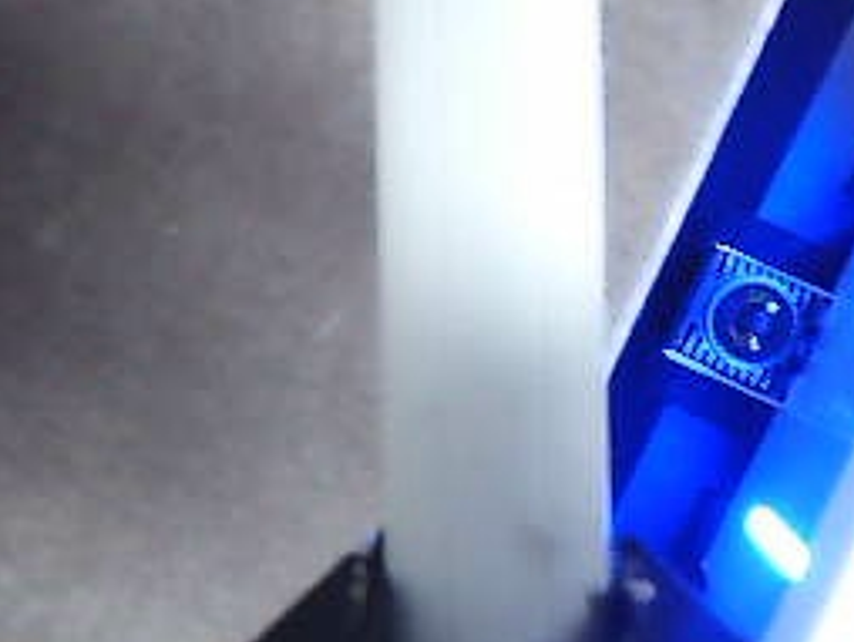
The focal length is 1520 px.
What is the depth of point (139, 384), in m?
0.242
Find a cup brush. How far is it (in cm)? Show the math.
Location: (479, 152)
Edge pixels: (380, 284), (599, 280)
Span in pixels = sqrt((599 - 380)^2 + (284 - 280)^2) = 219 px
Physical span: about 1.7 cm
Distance = focal length * physical span / span in pixels = 1520 * 1.7 / 219 = 11.8 cm
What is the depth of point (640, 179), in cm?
24.8
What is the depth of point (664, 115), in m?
0.248
